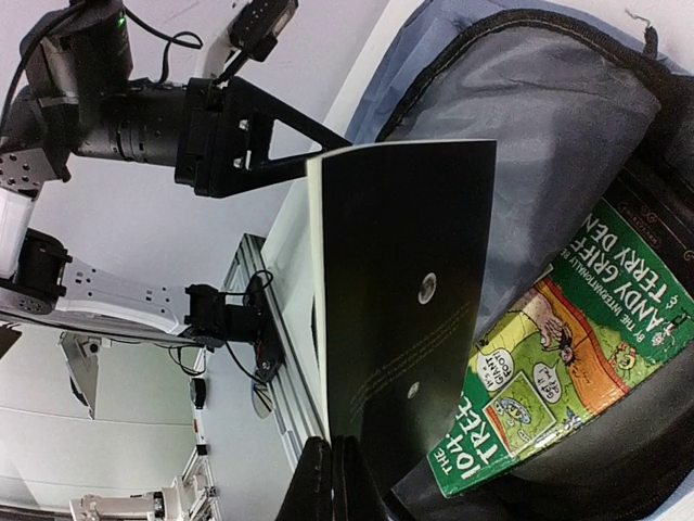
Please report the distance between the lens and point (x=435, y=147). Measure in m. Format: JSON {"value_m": 0.092}
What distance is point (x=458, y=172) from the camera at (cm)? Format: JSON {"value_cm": 10.5}
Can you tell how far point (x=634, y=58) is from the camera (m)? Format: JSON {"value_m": 0.114}
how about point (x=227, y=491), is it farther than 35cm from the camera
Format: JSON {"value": true}
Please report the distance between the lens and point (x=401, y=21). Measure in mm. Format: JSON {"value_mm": 469}
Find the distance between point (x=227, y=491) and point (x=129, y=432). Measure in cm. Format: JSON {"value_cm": 133.4}
